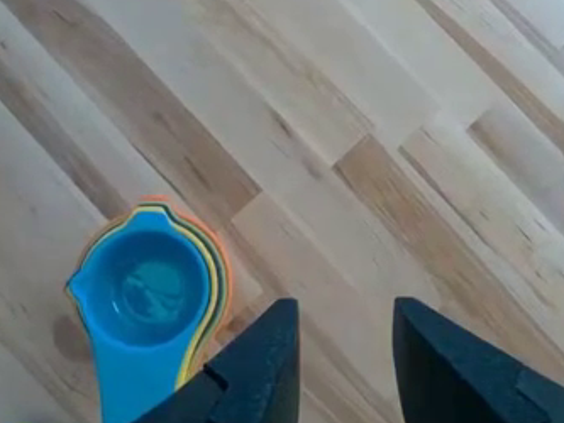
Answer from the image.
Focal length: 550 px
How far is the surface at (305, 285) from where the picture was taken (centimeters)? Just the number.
35.9
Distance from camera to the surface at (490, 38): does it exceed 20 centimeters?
Yes.
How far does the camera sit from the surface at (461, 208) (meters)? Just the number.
0.375
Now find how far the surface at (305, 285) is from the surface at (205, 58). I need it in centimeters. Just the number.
17.0
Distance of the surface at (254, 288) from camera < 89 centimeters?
Yes.
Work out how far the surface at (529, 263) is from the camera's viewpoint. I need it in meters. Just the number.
0.371
